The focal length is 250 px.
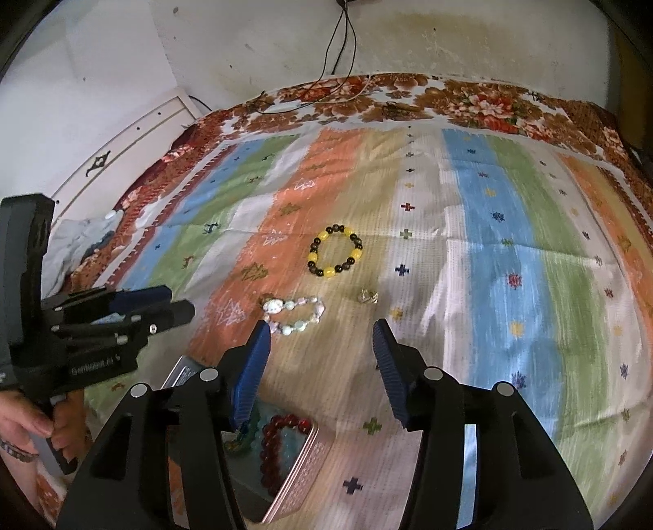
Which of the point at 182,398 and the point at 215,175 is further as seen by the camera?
the point at 215,175

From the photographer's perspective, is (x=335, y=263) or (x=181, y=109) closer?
(x=335, y=263)

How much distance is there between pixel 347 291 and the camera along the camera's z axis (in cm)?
28.5

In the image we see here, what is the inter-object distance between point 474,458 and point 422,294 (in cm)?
18.1

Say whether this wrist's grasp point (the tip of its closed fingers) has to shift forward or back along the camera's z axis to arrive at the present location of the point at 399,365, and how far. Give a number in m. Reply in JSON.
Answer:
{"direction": "back", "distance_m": 0.044}

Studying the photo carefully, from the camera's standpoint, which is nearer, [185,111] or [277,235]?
[277,235]

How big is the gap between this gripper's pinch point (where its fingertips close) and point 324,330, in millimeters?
133

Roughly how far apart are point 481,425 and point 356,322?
0.20m

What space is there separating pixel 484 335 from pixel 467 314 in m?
0.03

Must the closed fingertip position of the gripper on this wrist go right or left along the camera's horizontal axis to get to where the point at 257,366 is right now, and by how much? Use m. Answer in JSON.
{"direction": "left", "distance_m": 0.030}

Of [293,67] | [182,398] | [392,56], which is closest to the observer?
[182,398]

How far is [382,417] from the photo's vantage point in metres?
0.18

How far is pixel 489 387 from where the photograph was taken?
0.18 meters

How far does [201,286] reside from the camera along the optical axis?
33.4cm

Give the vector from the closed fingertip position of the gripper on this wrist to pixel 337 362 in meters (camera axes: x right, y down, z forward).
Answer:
(0.010, 0.057, 0.104)

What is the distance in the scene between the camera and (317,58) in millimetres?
746

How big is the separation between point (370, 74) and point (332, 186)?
2.263ft

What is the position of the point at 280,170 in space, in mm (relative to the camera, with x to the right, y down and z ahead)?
(-99, -212, 514)

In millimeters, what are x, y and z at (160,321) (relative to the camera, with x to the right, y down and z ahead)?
(-105, 35, 132)

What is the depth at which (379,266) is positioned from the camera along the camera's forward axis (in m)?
0.29

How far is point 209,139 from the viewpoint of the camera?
81.8 cm

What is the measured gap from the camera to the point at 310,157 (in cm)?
51.8

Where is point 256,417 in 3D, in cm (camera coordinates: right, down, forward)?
(-6.5, 14.3, 20.1)

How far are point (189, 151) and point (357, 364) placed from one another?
95.1cm

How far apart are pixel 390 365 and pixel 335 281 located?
0.21m

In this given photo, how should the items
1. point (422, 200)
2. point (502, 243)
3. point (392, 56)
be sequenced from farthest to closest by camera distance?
point (392, 56), point (422, 200), point (502, 243)

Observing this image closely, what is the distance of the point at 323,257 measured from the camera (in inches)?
12.87
